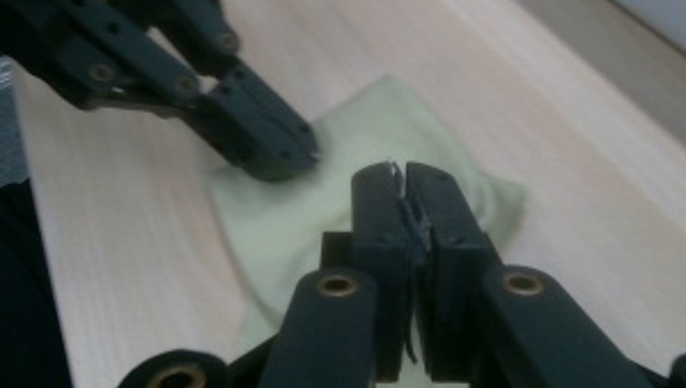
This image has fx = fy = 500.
How much farther away does the point at (421, 24) sit than the point at (583, 134)? -> 1.5 inches
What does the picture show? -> Two black robot grippers are over a pale green cloth lying on a light wooden surface.
What is the distance between the camera and the cloth at (306, 221)? -> 6.9 inches
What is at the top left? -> It is a black robot gripper.
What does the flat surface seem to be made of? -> It seems to be made of light-coloured wood.
Estimate the distance that separates the cloth at (306, 221) and the point at (583, 134). -> 4.2 inches
How far does the camera sit from the point at (253, 237)? -> 7.0 inches
